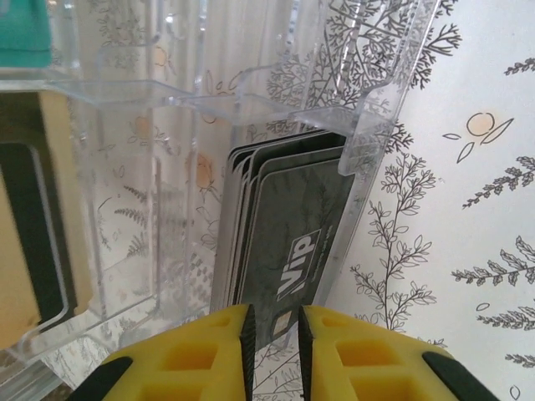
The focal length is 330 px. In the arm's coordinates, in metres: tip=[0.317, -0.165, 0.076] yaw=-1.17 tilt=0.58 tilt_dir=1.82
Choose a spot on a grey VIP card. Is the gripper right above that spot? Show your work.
Grey VIP card: at (292, 225)
Spot straight below the gripper: (348, 241)
Offset right in the picture ≈ -0.007 m
Offset up in the picture ≈ 0.020 m
Picture right, in the arm's axes = (cos(yaw), sin(yaw)) = (cos(-1.17), sin(-1.17)) = (0.390, -0.921)
Picture up, in the arm's axes = (-sin(yaw), cos(yaw)) = (0.921, 0.390)
Move = offset right × picture right + offset up × picture up = -0.007 × (0.390, -0.921) + 0.020 × (0.921, 0.390) = (0.016, 0.014) m
Target = tip + move = (0.317, -0.165) + (0.016, 0.014) = (0.333, -0.151) m
Distance to move = √(0.016² + 0.014²) = 0.021 m
Lined up (within 0.02 m)? 0.021 ≥ 0.02, so no
